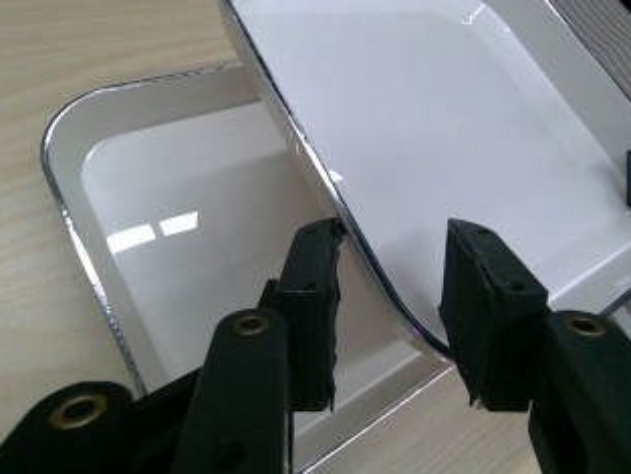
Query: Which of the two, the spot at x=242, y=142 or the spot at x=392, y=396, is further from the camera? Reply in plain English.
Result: The spot at x=242, y=142, by depth.
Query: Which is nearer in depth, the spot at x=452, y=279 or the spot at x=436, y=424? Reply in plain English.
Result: Closer: the spot at x=452, y=279
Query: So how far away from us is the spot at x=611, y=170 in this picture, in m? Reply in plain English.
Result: Somewhere near 0.165 m.
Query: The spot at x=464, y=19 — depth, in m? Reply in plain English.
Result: Roughly 0.176 m from the viewpoint.
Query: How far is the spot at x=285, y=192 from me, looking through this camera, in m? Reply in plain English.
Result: 0.196 m from the camera.
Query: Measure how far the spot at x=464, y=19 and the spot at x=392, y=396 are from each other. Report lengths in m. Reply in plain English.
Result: Around 0.156 m, point to point.
